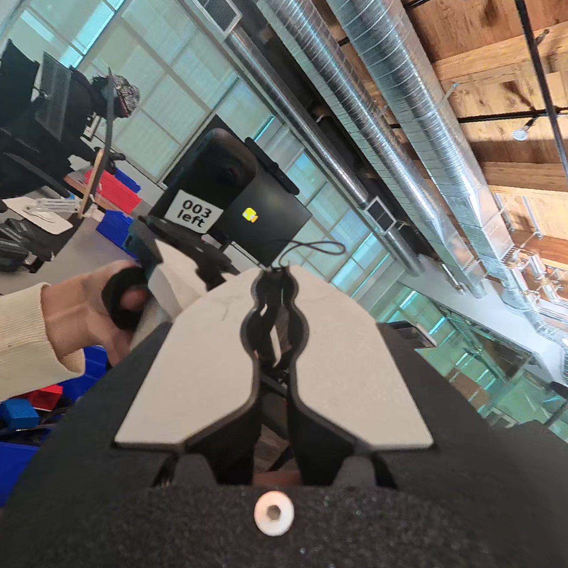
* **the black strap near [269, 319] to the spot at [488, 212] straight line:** 4.14 m
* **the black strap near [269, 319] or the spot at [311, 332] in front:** The spot at [311, 332]
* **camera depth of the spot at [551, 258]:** 3.85 m
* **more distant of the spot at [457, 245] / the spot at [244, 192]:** The spot at [457, 245]
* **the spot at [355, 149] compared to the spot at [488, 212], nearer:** The spot at [488, 212]
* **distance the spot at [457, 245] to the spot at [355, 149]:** 2.12 m
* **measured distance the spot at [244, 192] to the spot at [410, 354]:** 4.01 m
